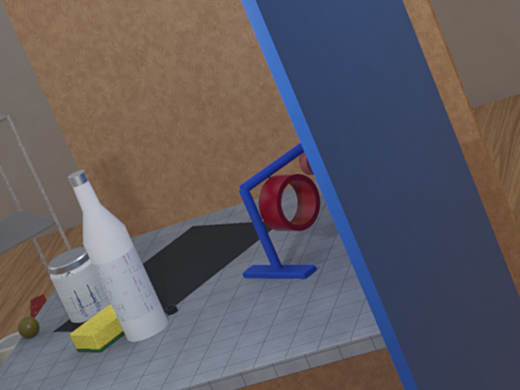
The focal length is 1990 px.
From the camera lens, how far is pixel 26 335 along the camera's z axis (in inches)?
140.92

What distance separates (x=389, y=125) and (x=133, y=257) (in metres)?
0.480

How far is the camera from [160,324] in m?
3.364

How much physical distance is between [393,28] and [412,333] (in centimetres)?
67.0

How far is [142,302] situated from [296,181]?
0.330 metres

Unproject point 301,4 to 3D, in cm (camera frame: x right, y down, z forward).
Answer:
(6.2, -28.8, 301.8)

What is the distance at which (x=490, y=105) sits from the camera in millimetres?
6730

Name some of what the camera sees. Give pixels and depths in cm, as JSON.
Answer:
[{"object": "sponge", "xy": [98, 332], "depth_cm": 337.9}, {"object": "ball", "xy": [28, 327], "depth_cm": 357.3}]

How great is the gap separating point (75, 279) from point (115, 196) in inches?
23.87

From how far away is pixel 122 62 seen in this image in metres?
3.987

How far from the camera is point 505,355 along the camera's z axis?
3572 mm

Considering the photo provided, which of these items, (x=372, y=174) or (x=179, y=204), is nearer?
(x=372, y=174)

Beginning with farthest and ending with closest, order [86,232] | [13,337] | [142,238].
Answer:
1. [13,337]
2. [142,238]
3. [86,232]

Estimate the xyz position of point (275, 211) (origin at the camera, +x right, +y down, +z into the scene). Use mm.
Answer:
(25, 28, 3330)

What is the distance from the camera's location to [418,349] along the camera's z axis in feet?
10.069

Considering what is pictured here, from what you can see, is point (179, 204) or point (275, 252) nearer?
point (275, 252)

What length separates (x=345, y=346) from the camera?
301.2 cm

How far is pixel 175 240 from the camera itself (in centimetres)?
378.9
